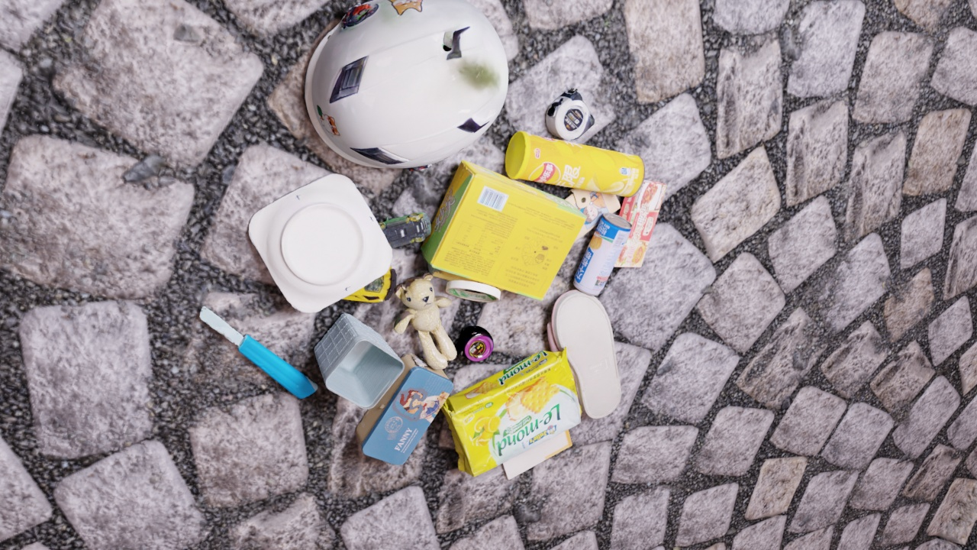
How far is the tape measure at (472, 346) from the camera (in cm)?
115.9
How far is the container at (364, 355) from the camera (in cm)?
103.5
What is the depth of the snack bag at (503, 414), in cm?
120.1
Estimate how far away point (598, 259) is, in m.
1.153
